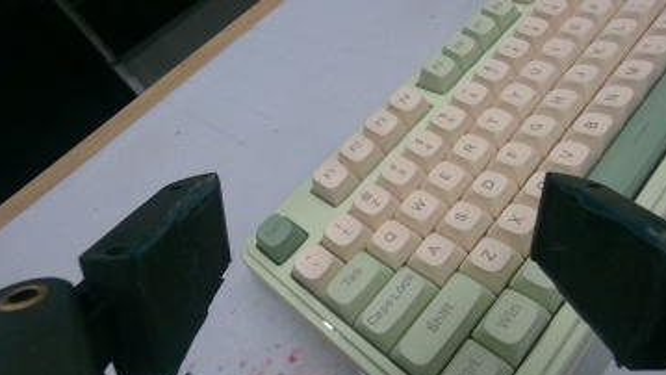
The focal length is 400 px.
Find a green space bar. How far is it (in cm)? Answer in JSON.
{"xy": [626, 166], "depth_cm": 15.5}
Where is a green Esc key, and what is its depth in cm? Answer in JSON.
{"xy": [282, 236], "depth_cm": 18.0}
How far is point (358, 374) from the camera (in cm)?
17.0
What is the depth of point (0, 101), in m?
1.35
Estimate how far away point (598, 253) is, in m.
0.08
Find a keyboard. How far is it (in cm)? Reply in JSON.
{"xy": [590, 88], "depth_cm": 18.4}
